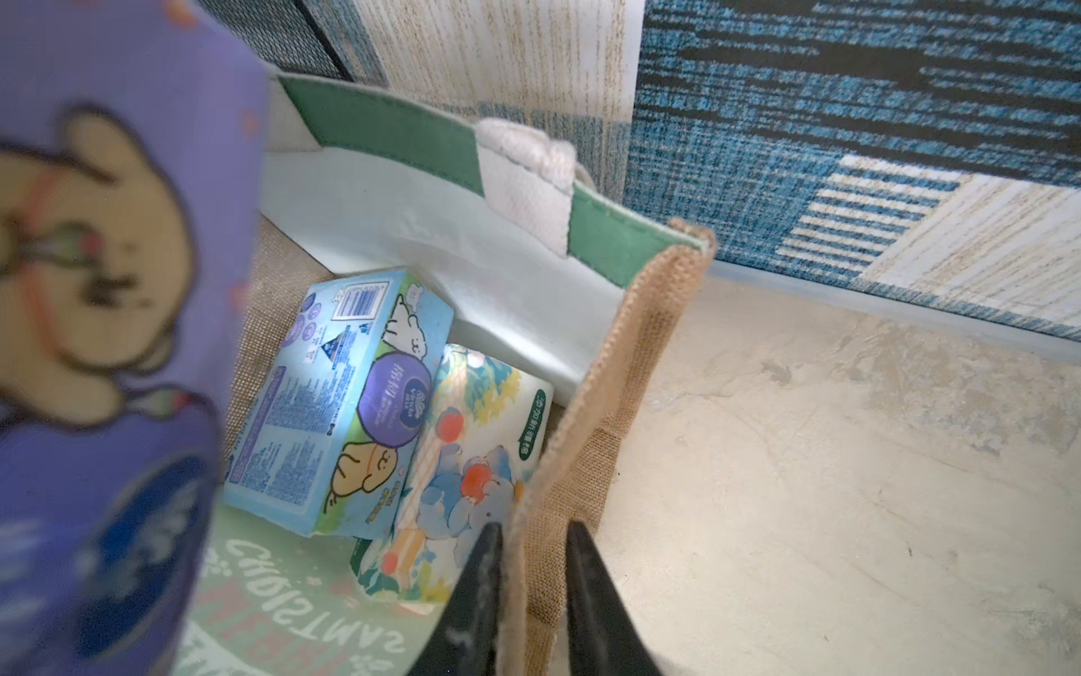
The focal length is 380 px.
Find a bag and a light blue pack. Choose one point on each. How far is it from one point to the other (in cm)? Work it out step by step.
Bag: at (380, 181), depth: about 16.2 cm
Light blue pack: at (321, 456), depth: about 20.2 cm
Offset across the image: about 13.0 cm
Depth offset = 20.2 - 16.2 = 4.0 cm
Straight-line distance = sqrt(offset across the image^2 + depth offset^2) = sqrt(13.0^2 + 4.0^2) = 13.6 cm
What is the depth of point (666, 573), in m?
0.268
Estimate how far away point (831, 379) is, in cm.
29.9
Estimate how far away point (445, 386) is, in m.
0.237
